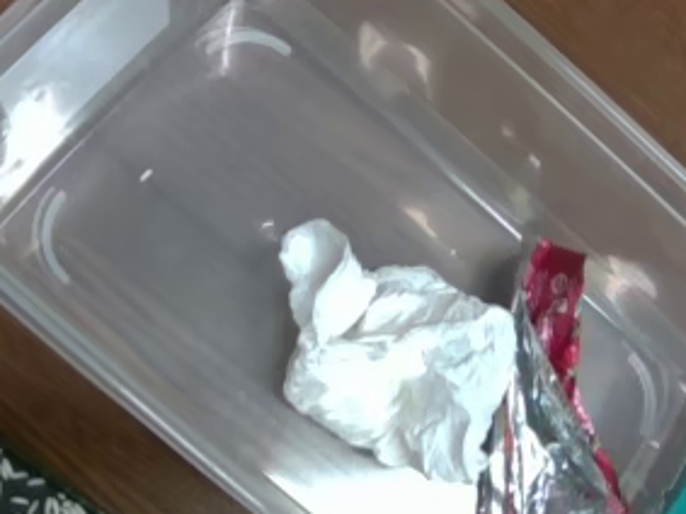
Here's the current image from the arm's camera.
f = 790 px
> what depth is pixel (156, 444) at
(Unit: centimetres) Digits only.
32.4
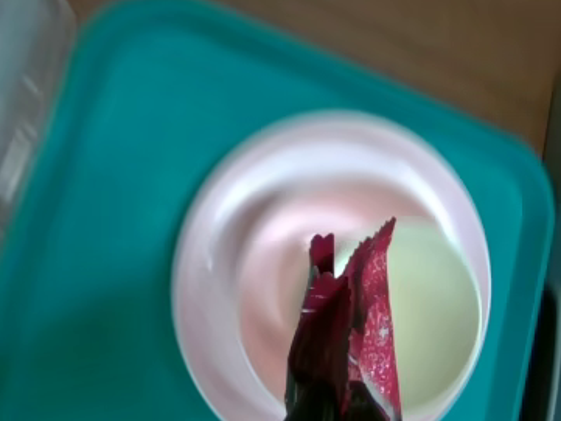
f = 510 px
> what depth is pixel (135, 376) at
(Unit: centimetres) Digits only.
25.3
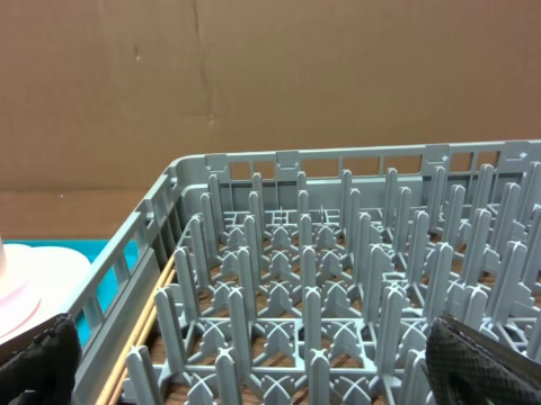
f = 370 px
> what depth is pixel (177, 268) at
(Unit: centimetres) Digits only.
31.8
